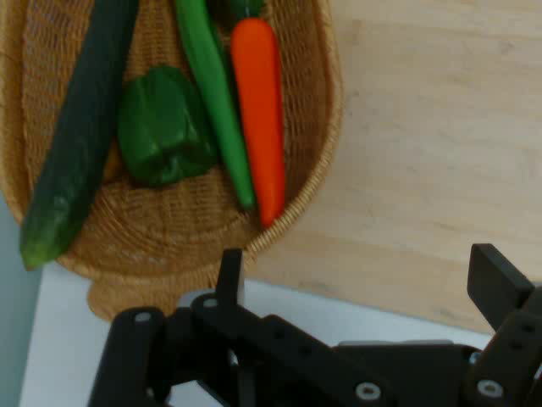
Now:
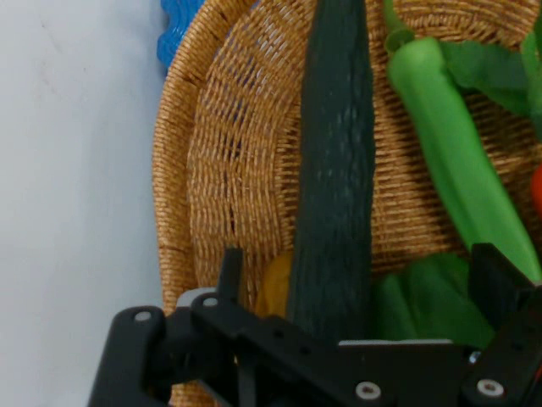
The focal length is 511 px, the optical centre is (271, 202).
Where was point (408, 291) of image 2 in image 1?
[146, 81]
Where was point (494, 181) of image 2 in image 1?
[210, 37]
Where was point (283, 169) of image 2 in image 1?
hidden
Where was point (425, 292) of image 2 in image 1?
[154, 80]
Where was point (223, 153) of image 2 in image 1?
[56, 21]
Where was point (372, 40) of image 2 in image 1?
out of view
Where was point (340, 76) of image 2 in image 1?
out of view
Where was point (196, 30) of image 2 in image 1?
out of view
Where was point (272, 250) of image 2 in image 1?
hidden
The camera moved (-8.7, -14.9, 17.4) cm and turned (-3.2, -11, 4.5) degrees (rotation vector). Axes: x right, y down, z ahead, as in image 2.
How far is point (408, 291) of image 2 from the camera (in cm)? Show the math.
Match in image 1: (146, 81)
Lens distortion: small
With the camera's turn undone = (146, 81) rotated by (3.2, 11, -4.5) degrees = (235, 61)
Disparity in y = 61 - 291 = -230 px
Pixels from centre = 61 - 202 = -141 px
Depth = (focal length * move down - pixels from centre * move ahead) / disparity = (511 * (-14.9) - (-141) * 17.4) / (-230) = (-7613.9 - (-2453.4)) / (-230) = -5160.5 / (-230) = 22.4 cm
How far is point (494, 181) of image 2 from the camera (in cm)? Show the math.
Match in image 1: (210, 37)
Lens distortion: small
With the camera's turn undone = (210, 37) rotated by (3.2, 11, -4.5) degrees = (294, 8)
Disparity in x = 294 - 494 = -200 px
Pixels from centre = 294 - 271 = 23 px
Depth = (focal length * move right - pixels from centre * move ahead) / disparity = (511 * (-8.7) - 23 * 17.4) / (-200) = (-4445.7 - 400.2) / (-200) = -4845.9 / (-200) = 24.2 cm
